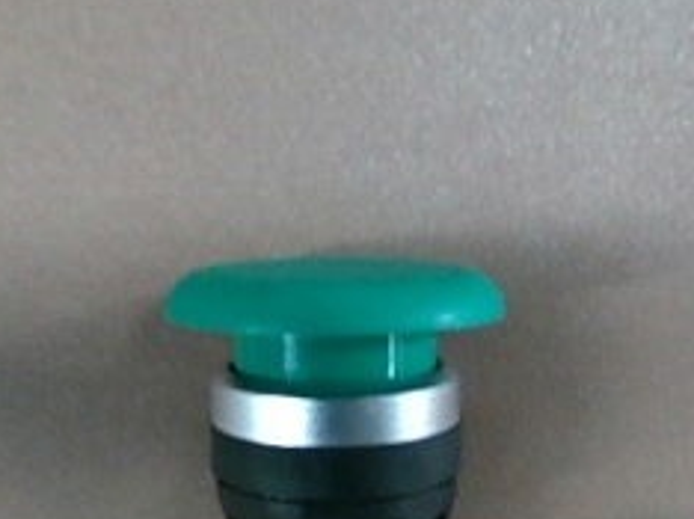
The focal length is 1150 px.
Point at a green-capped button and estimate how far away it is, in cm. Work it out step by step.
Pixel: (315, 324)
Endpoints: (188, 326), (476, 326)
Size in the image = 476 − 188 = 288 px
True size ≈ 3.3 cm
Distance from the camera = focal length × true size ÷ size in the image = 1150 × 3.3 ÷ 288 = 13.2 cm
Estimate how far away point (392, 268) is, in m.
0.136
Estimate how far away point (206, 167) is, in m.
0.148
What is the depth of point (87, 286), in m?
0.151
